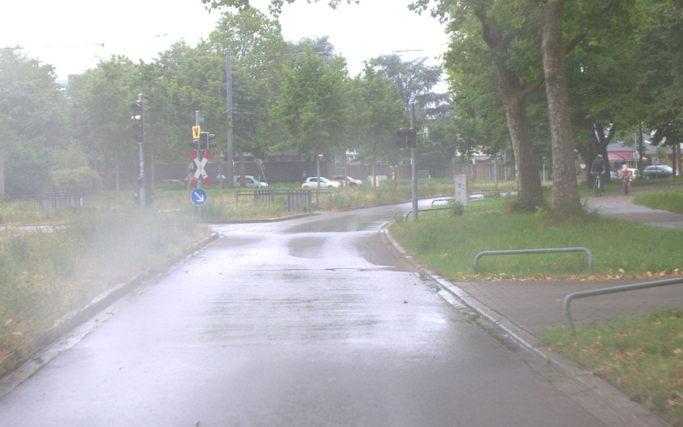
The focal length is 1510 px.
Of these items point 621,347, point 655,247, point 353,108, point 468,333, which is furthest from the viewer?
point 353,108

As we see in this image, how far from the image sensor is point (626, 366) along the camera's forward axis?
1158 centimetres

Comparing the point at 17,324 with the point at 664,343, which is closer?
the point at 17,324

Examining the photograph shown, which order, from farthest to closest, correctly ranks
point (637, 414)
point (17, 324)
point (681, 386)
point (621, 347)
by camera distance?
point (621, 347)
point (17, 324)
point (681, 386)
point (637, 414)

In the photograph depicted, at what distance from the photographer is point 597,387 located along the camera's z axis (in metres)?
11.1

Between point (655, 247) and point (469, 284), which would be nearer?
point (469, 284)

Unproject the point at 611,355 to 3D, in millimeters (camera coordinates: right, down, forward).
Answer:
(2196, 1150, 12312)

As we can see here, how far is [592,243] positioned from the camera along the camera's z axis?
2559 centimetres

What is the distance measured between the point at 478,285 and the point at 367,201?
48.9 m

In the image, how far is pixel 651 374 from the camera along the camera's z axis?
11.1 metres

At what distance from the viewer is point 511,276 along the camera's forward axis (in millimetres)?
21643

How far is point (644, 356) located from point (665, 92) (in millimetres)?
62343

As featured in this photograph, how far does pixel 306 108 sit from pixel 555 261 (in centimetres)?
4880

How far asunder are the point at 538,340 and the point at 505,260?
876cm

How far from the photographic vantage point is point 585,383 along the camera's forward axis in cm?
1155

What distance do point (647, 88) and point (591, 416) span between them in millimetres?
61850

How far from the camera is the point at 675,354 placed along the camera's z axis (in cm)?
1212

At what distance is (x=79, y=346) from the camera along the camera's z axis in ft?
44.0

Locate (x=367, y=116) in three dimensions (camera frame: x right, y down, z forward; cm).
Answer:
(130, -485, 7627)

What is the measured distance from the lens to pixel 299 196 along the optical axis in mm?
67061

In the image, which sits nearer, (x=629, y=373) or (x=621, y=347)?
(x=629, y=373)

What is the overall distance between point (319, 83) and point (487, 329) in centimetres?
5541

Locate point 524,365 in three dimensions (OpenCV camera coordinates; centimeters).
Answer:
(150, 124, 1244)
